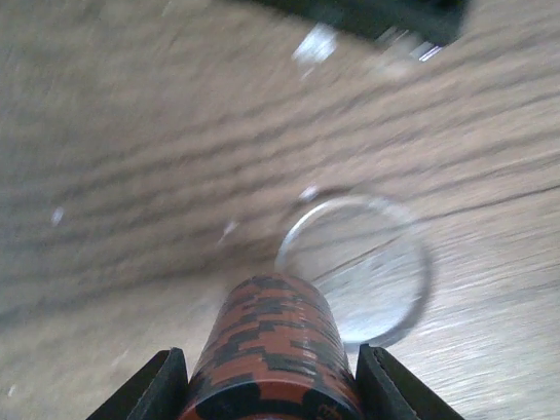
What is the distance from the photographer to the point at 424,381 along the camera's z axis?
0.548ft

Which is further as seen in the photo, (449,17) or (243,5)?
(243,5)

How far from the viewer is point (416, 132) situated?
6.50 inches

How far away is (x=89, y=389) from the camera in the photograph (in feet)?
0.519

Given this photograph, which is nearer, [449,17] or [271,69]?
[449,17]

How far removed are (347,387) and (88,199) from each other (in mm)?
126

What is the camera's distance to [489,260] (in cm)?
16.8

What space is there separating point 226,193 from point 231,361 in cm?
9.4

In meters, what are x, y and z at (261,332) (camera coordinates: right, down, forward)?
(-0.004, 0.026, 0.085)

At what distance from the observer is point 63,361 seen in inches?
6.19

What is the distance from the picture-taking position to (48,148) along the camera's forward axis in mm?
156

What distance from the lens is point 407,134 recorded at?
0.165 metres

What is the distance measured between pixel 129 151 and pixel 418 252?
4.81 inches

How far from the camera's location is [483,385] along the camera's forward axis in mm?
169

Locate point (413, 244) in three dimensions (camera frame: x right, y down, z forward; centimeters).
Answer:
(5.4, 1.4, 16.3)

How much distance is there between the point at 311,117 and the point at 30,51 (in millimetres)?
113

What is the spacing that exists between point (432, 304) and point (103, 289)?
0.441ft

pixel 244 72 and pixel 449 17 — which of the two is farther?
pixel 244 72

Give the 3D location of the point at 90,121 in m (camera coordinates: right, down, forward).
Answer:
(-0.074, -0.035, 0.157)

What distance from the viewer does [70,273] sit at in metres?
0.157

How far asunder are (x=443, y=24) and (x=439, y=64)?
3.5 cm
